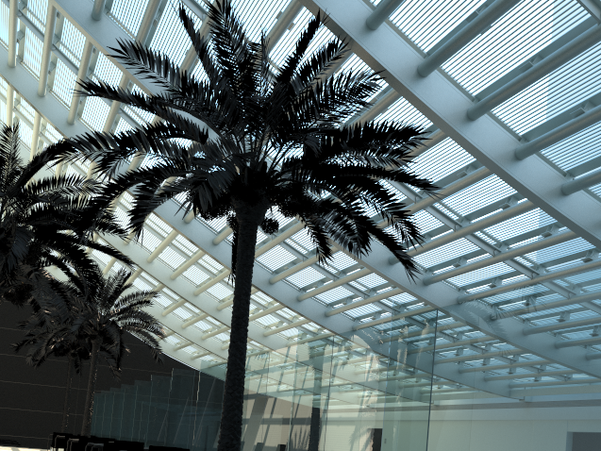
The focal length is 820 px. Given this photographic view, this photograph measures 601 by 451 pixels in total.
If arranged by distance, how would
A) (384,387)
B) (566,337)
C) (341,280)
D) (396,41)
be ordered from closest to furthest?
(566,337) < (384,387) < (396,41) < (341,280)

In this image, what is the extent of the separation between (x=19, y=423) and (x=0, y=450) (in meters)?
6.58

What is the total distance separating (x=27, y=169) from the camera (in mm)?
15601

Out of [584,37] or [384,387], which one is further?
[584,37]

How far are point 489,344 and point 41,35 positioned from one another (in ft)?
51.5

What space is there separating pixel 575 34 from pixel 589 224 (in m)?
3.37

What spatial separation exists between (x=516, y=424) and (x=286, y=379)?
627 centimetres

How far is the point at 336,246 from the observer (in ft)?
59.7

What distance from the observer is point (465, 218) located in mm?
15770

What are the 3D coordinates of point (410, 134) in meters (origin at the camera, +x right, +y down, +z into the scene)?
(1.51, -1.21, 11.57)

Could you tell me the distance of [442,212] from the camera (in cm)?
1561

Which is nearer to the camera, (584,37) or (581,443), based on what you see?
(581,443)

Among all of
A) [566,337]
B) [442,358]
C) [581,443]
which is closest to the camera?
[581,443]

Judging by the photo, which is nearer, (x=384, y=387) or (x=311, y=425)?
(x=384, y=387)

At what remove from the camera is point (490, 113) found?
41.8 ft

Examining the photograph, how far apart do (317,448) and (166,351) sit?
3085 cm

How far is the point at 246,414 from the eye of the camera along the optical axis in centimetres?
1322

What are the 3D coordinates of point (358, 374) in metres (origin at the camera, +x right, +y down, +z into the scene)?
(0.70, 1.81, 10.00)

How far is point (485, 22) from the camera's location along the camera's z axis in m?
10.8

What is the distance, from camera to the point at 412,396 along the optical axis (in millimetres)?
8091

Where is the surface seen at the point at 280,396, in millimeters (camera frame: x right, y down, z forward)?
(-322, 2650, 12675)

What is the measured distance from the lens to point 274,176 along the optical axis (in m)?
11.0

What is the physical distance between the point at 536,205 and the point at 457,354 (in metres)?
5.65
